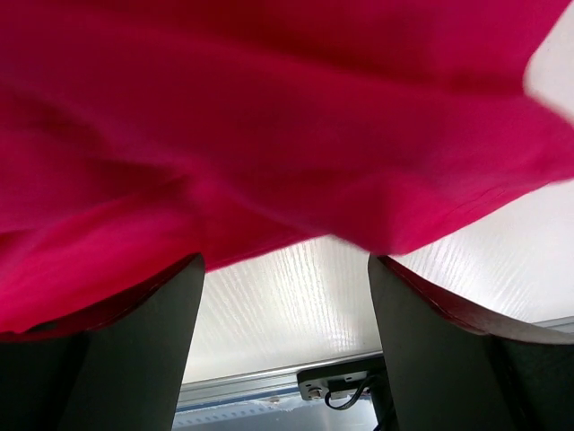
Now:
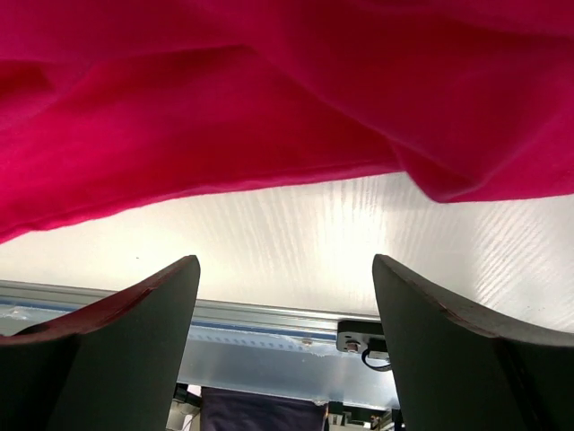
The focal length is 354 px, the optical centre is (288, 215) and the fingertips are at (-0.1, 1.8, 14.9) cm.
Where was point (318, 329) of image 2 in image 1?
[281, 386]
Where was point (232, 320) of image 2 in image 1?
[202, 398]
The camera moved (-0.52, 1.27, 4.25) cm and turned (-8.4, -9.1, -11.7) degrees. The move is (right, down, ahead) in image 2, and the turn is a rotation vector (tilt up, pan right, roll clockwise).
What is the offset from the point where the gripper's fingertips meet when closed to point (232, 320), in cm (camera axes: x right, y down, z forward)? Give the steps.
Match in image 1: (202, 398)
Lens distortion: small
With the camera's turn undone = (202, 398) rotated by (8.4, 9.1, 11.7) degrees = (236, 319)
Parallax in x = 236 − 232 = 4 px, too small to triangulate
Depth by eye ≈ 34.8 cm
Right of the camera = (x − centre x) × depth / focal length = (232 − 288) × 34.8 / 354 = -5.5 cm
Down from the camera = (y − centre y) × depth / focal length = (320 − 215) × 34.8 / 354 = 10.3 cm
Offset = (right, down, depth) − fingertips = (-5.5, 10.3, 34.8) − (-0.1, 1.8, 14.9) = (-5.4, 8.5, 19.9) cm
Would the fingertips close on that exact spot? no
